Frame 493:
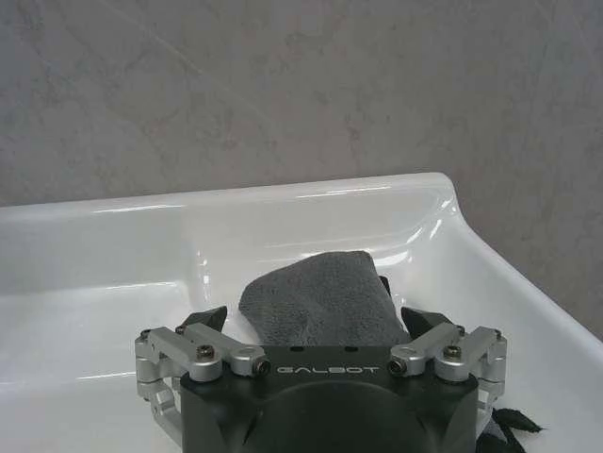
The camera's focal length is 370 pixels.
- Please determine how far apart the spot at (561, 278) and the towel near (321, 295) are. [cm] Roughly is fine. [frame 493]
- I'd say 33 centimeters.
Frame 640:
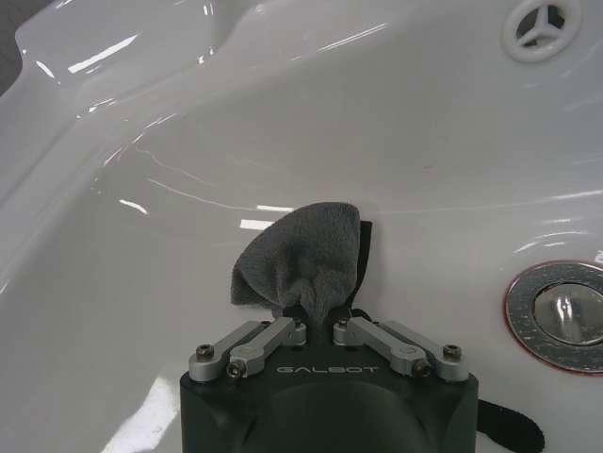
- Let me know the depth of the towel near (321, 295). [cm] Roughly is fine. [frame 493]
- The camera is 21 centimeters from the towel near (321, 295).
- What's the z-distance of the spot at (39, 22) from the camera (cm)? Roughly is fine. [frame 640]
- Roughly 33 centimeters from the viewpoint.
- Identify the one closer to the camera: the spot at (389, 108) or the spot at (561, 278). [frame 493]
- The nearer one is the spot at (389, 108).
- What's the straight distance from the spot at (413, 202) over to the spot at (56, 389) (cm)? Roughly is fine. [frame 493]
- About 28 centimeters apart.
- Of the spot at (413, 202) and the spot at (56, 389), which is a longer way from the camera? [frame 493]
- I think the spot at (413, 202).
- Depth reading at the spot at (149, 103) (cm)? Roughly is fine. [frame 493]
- The spot at (149, 103) sits about 26 centimeters away.
